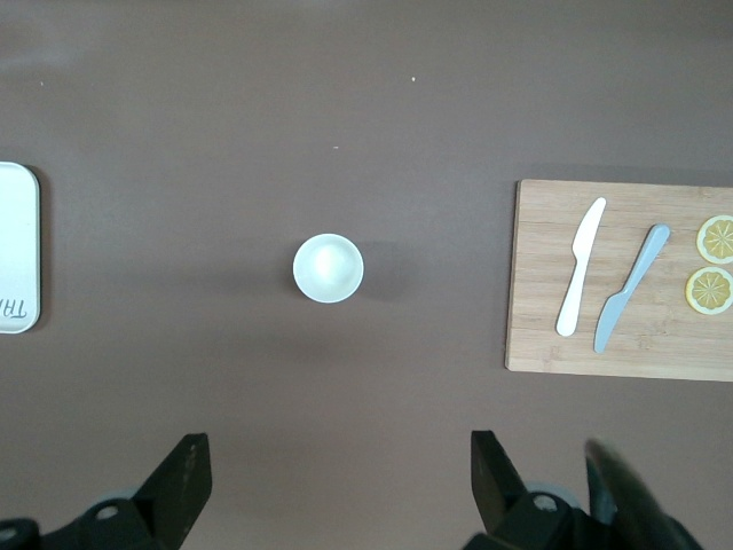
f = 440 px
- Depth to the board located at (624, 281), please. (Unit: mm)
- In camera coordinates, the board located at (624, 281) has a depth of 543 mm.
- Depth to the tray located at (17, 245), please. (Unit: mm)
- In camera coordinates, the tray located at (17, 245) has a depth of 573 mm.
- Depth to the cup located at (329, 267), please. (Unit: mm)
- In camera coordinates, the cup located at (329, 267) has a depth of 536 mm.
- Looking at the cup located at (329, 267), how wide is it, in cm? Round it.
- The cup located at (329, 267) measures 8 cm across.
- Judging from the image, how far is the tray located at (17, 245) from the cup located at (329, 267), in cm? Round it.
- A straight line from the tray located at (17, 245) to the cup located at (329, 267) would be 41 cm long.
